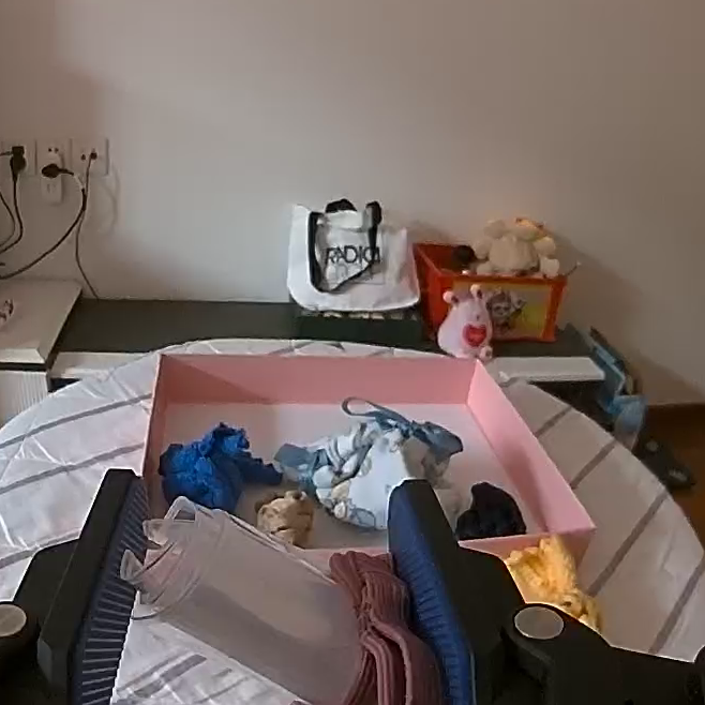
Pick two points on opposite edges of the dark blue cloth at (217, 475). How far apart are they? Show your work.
Physical size ~ 5.5 cm
Opposite edges: (197, 440), (235, 506)
Apparent size = sqrt((235 - 197)**2 + (506 - 440)**2) = 76 px
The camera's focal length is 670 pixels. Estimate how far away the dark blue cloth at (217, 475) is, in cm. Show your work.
Distance from the camera = focal length * physical size / apparent size = 670 * 5.5 / 76 = 48.5 cm
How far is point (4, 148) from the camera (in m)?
1.523
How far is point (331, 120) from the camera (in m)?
1.579
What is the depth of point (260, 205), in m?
1.647
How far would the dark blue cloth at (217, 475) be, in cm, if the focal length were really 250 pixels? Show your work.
Distance from the camera = focal length * physical size / apparent size = 250 * 5.5 / 76 = 18.1 cm
